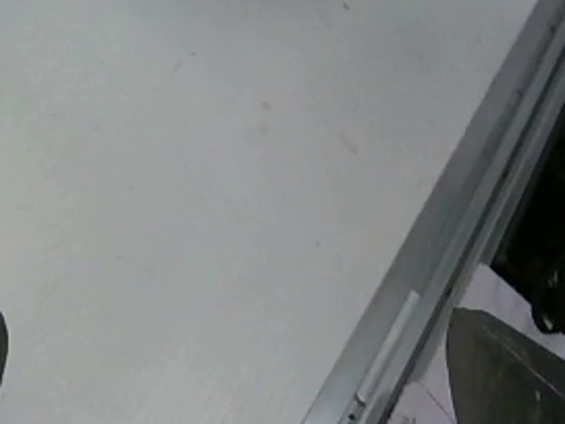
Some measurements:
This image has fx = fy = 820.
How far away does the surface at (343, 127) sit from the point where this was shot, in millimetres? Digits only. 469
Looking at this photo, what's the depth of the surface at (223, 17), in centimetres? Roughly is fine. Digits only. 46
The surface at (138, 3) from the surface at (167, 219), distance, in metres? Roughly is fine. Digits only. 0.12
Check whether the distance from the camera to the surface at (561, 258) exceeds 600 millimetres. no
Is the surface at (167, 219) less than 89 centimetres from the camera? yes
